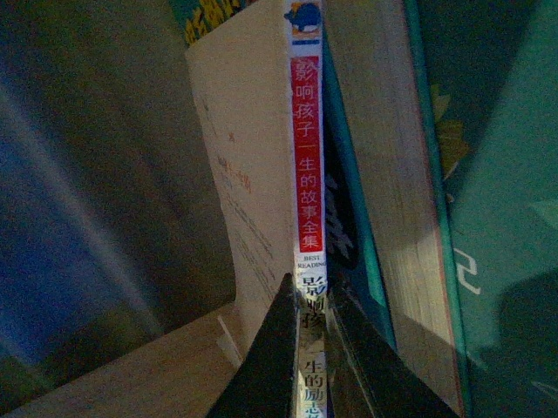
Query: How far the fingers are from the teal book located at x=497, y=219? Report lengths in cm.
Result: About 5.3 cm.
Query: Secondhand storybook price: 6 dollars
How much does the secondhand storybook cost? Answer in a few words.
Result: 6 dollars
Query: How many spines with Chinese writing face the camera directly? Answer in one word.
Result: One
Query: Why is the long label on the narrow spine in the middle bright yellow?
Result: It's red, not yellow.
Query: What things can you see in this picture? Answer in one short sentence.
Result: There are several books, a wooden surface and dark gripper fingers.
